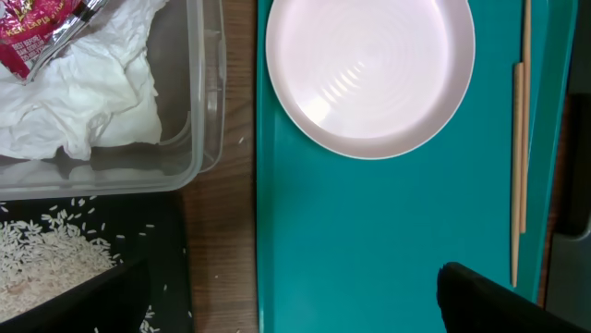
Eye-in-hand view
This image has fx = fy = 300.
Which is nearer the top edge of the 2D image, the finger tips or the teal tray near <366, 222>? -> The teal tray near <366, 222>.
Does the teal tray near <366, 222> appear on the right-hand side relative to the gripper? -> Yes.
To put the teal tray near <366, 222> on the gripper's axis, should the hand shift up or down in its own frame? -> Down.
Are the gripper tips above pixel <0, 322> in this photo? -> Yes.
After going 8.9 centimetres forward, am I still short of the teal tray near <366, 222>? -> Yes.
